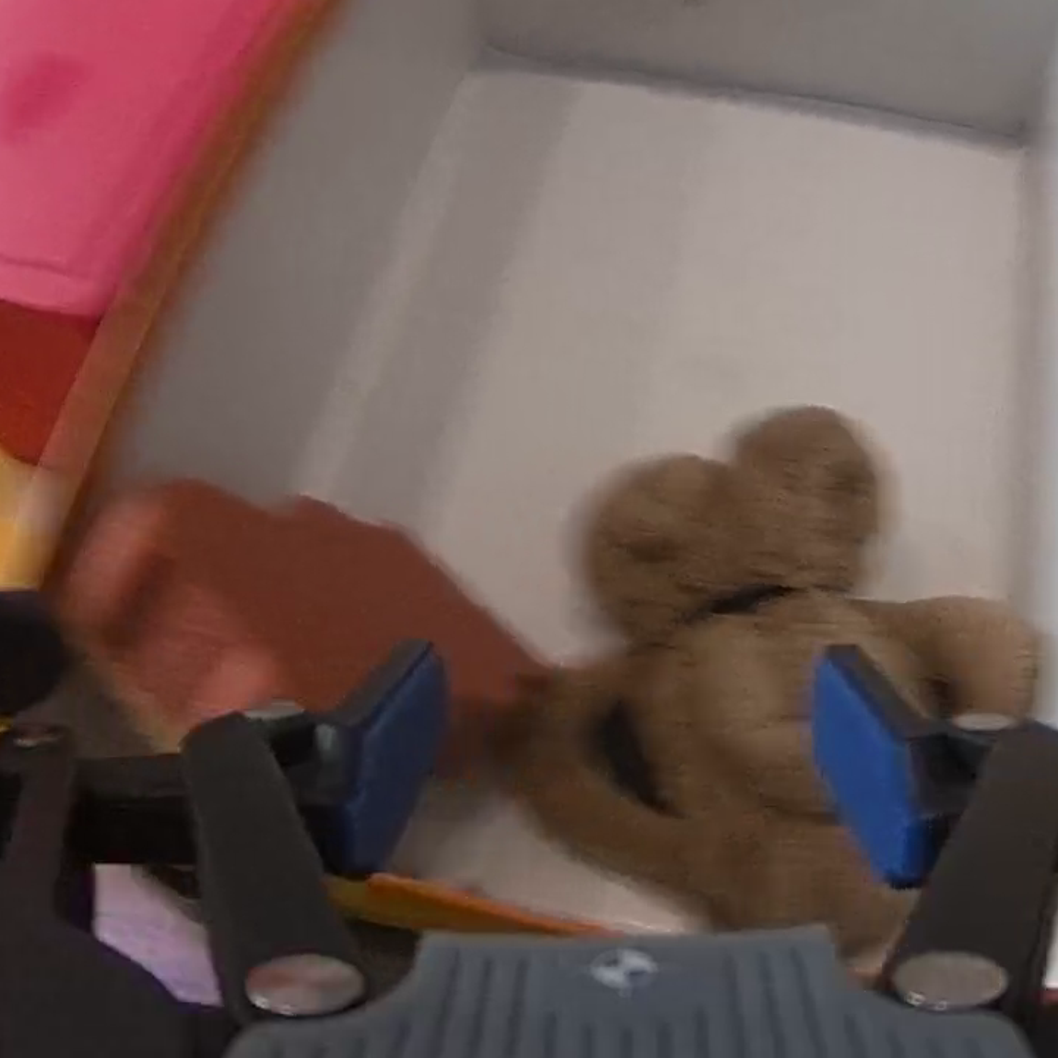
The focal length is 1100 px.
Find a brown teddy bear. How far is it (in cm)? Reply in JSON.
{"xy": [734, 575], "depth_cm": 25.7}
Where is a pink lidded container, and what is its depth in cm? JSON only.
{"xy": [59, 122], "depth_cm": 24.1}
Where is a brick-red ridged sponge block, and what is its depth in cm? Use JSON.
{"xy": [266, 592], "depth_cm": 20.3}
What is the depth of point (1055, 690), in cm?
22.8
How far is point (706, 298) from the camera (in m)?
0.345
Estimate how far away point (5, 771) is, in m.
0.078
